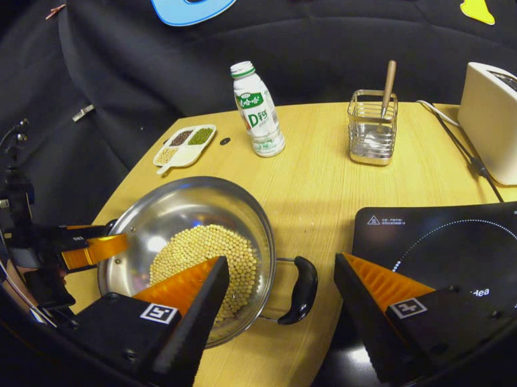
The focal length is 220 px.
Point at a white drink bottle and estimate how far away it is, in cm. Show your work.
Location: (257, 111)
Opposite edges: (241, 114), (273, 103)
Size in pixels = √((273 - 241)² + (114 - 103)²) = 34 px
True size ≈ 6.0 cm
Depth = focal length × true size / size in pixels = 220 × 6.0 / 34 = 38.8 cm
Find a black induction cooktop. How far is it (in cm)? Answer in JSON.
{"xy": [450, 242], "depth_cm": 16.3}
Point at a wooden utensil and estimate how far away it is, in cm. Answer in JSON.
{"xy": [389, 84], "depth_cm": 31.7}
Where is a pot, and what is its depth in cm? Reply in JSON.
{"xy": [183, 215], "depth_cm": 31.1}
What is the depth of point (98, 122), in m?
0.641
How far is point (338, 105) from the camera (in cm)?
52.6
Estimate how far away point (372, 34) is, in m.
0.450
